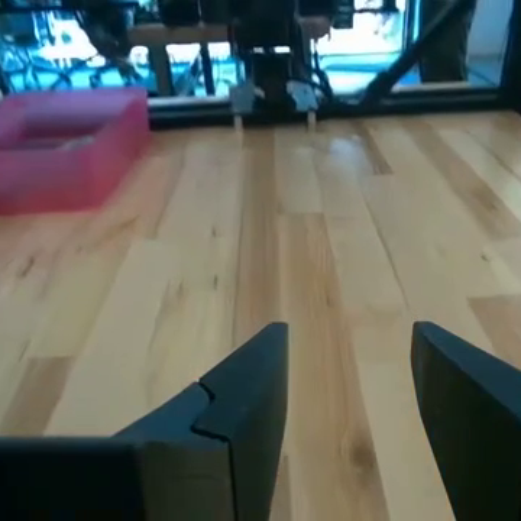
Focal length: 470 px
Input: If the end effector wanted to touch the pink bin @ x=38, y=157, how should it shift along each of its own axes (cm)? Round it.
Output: Left: 27 cm, then up: 0 cm, then forward: 35 cm
